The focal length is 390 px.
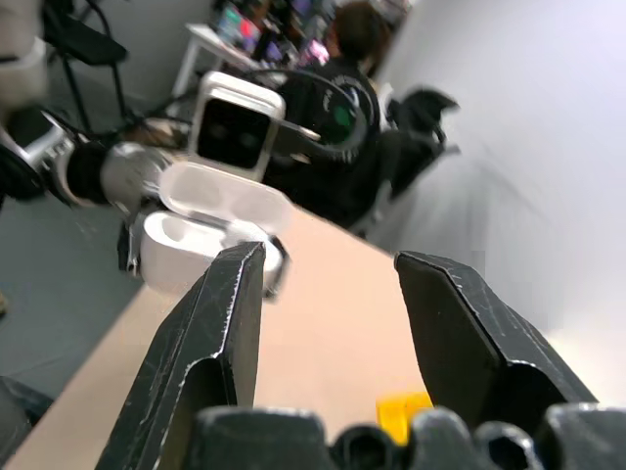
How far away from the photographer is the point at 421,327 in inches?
3.46

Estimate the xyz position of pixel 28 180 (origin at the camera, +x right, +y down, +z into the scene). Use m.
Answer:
(-0.234, -0.045, 0.323)

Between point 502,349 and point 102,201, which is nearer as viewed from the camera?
point 502,349

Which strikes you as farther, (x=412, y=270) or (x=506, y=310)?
(x=412, y=270)

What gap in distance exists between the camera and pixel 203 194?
0.645ft

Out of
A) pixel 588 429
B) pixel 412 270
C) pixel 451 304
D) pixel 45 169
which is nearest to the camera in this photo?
pixel 588 429

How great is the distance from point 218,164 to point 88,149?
0.178 meters

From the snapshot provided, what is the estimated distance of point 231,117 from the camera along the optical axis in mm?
216

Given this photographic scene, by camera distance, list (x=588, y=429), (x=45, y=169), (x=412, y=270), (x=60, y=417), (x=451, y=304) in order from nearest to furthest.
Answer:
(x=588, y=429) → (x=451, y=304) → (x=412, y=270) → (x=60, y=417) → (x=45, y=169)

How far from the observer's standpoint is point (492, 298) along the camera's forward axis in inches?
2.74

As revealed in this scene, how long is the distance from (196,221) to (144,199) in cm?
2.9

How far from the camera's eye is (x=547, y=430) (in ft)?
0.175

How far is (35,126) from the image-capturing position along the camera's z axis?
12.64 inches

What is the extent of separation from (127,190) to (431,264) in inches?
11.79

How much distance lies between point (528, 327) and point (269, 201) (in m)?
0.158

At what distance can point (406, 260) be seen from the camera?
0.316 feet

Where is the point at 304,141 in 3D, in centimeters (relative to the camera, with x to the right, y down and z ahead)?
(-0.1, -5.7, 24.0)

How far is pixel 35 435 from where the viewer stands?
10.01 inches

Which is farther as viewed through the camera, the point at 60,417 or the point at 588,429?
the point at 60,417

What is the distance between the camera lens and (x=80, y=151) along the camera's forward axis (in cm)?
33.6

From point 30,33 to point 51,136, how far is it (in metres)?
0.080

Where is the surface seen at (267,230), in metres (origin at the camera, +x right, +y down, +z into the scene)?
(-0.021, -0.002, 0.209)

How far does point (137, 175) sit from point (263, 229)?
163 mm
